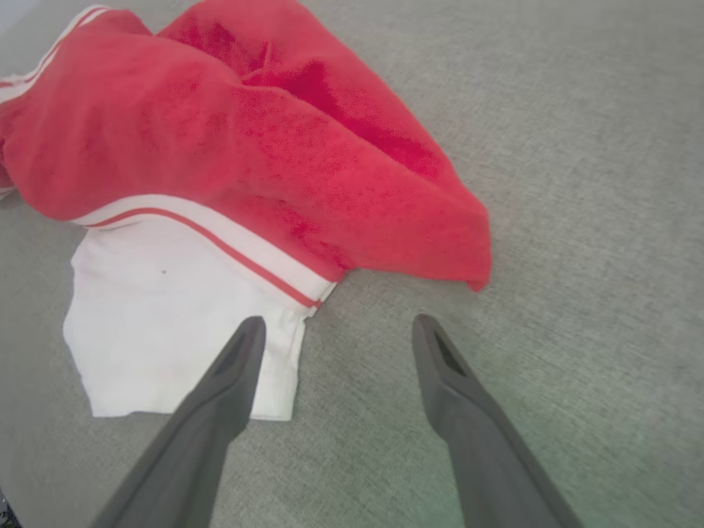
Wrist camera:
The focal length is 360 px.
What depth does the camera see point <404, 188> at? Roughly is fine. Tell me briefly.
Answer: The distance from the camera to point <404, 188> is 0.12 m.
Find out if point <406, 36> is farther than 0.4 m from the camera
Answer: No
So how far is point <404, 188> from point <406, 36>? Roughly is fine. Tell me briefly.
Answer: The straight-line distance between point <404, 188> and point <406, 36> is 0.15 m.
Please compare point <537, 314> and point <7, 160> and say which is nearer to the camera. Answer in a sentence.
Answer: For point <537, 314> versus point <7, 160>, closer to the camera is point <537, 314>.
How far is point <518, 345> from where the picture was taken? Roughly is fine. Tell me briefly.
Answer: From the lens, point <518, 345> is about 0.14 m away.
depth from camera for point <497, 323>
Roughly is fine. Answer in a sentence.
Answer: From the look of it, point <497, 323> is 0.14 m from the camera.
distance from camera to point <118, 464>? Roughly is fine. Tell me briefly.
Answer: Point <118, 464> is at a depth of 0.16 m.
